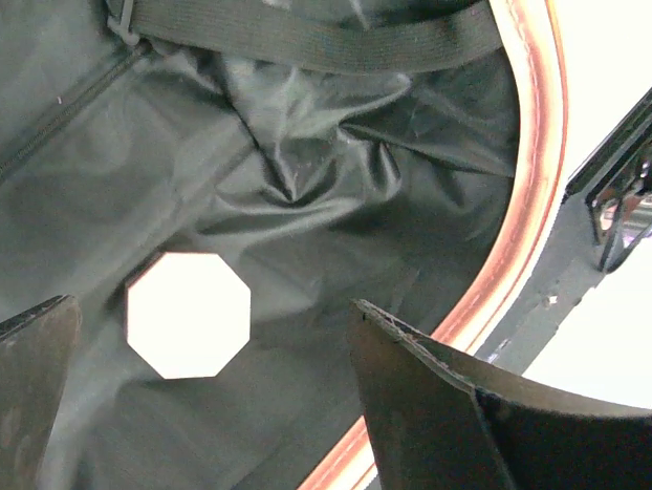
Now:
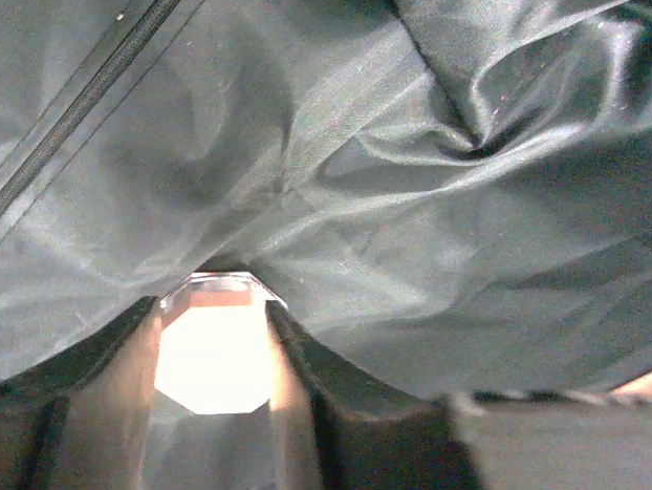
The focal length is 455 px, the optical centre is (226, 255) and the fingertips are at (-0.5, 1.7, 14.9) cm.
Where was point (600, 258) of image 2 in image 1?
[389, 271]
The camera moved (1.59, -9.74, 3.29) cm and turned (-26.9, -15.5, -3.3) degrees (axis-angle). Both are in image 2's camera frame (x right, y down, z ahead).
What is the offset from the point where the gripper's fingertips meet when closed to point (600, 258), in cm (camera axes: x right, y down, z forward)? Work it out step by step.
In image 1: (389, 271)
Lens distortion: small
Corrected for the turn = (389, 271) rotated by (26.9, 15.5, 3.3) degrees = (583, 43)
Shift in y = 43 - 258 = -215 px
Pixels from centre = 43 - 255 = -212 px
Depth = (focal length · move down - pixels from centre · move ahead) / shift = (455 · (-9.74) - (-212) · 3.29) / (-215) = (-4431.7 - (-697.48)) / (-215) = -3734.22 / (-215) = 17.4 cm
Right of the camera ≈ 14.5 cm
Down from the camera ≈ 0.1 cm
Offset = (right, down, depth) - fingertips = (14.5, 0.1, 17.4) - (-0.5, 1.7, 14.9) = (15.0, -1.6, 2.5) cm
Would closing now pinch that exact spot? no
